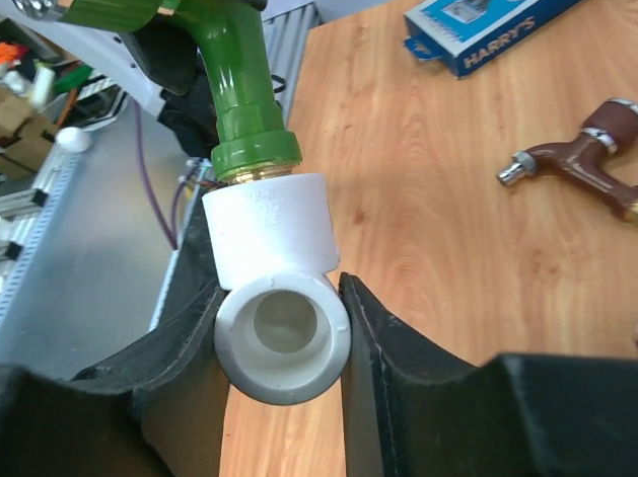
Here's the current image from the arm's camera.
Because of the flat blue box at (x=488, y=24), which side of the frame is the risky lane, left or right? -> right
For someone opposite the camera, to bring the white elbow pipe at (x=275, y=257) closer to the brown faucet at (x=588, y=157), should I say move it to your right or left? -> left
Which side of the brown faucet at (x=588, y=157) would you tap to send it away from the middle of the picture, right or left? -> left
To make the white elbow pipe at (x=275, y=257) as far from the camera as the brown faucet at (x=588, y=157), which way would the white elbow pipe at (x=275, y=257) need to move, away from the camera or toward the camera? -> away from the camera
